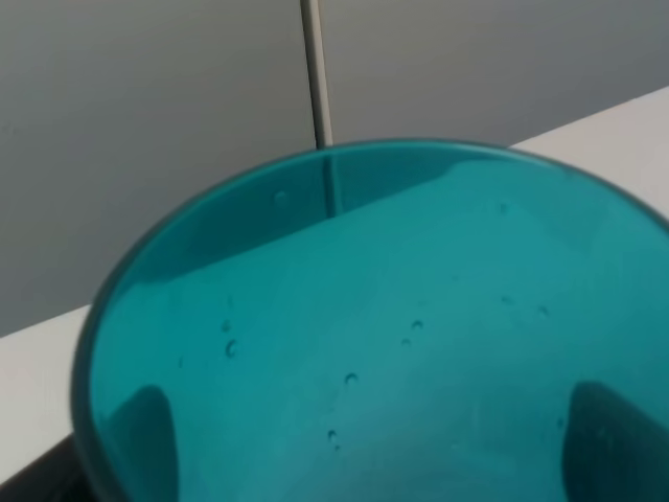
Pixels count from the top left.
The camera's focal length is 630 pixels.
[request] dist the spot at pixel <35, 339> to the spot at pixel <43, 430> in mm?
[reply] 40
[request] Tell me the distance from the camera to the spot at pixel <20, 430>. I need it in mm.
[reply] 180
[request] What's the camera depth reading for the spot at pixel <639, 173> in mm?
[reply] 260
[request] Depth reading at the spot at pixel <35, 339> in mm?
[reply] 210
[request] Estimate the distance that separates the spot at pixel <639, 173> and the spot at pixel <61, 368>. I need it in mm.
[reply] 227
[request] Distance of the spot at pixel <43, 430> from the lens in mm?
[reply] 180
